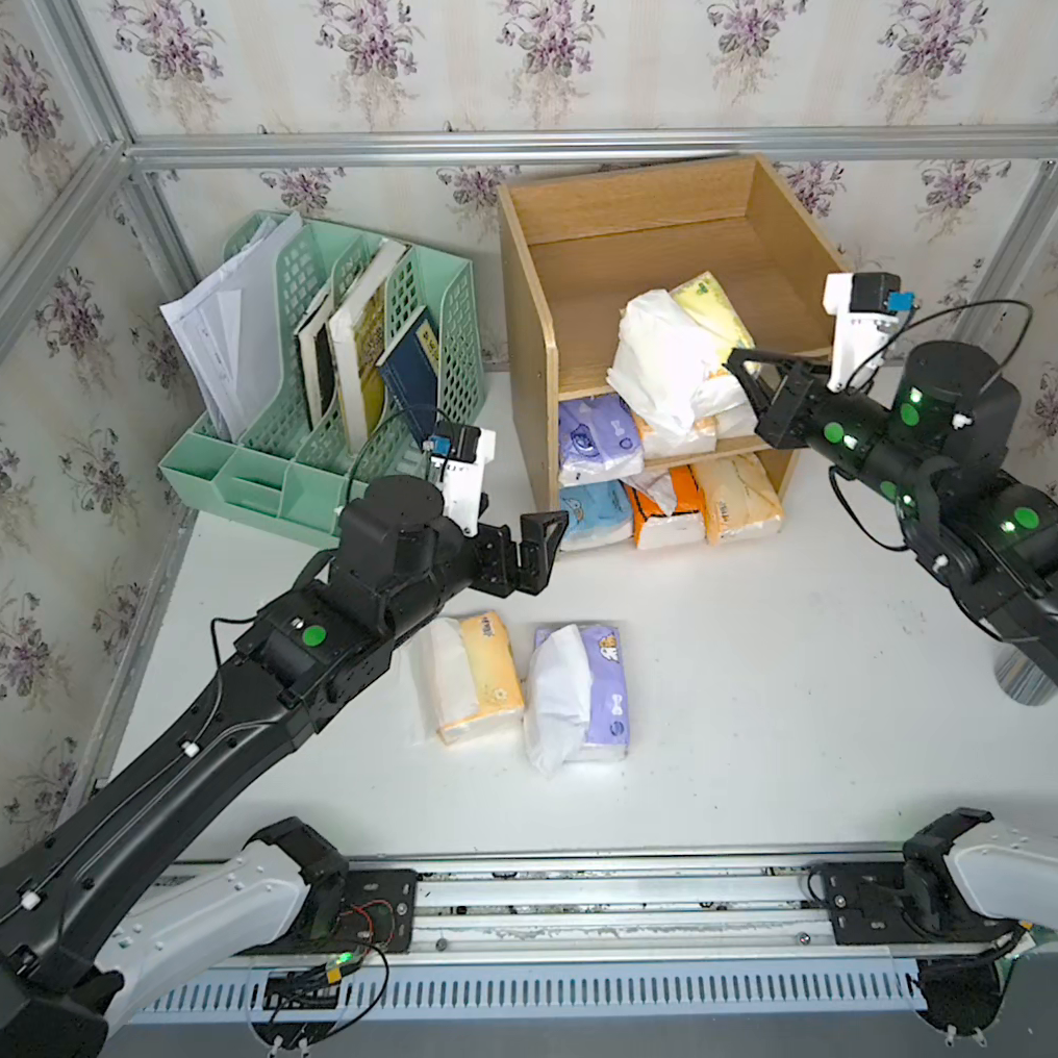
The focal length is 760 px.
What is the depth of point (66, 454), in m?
0.886
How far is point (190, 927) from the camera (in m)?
0.529
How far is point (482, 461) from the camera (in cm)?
63.2
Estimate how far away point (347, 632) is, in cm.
51.9
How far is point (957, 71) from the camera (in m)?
0.923
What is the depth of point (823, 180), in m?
1.042
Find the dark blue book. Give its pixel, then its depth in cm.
(411, 367), 103.0 cm
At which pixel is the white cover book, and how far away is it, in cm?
(316, 336), 97.4 cm
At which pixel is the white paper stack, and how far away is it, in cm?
(230, 328), 93.1 cm
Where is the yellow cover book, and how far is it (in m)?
(358, 327), 0.918 m
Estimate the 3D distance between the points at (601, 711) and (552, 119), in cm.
71.9
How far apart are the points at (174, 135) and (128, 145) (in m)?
0.054
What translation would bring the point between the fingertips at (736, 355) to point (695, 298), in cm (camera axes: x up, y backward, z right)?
5.6, -3.2, -3.1
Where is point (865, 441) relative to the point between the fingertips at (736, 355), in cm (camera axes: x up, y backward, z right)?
-7.4, 10.1, 7.3
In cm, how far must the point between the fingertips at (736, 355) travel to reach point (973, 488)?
22.6
